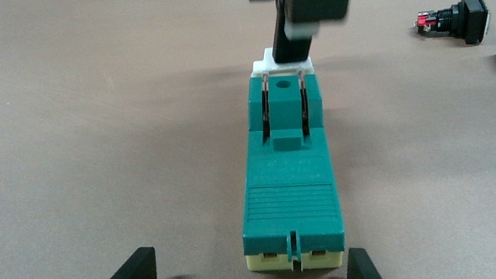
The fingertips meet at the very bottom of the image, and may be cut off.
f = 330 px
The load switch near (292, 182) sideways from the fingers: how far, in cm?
right 2cm
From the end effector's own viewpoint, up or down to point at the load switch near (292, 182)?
up
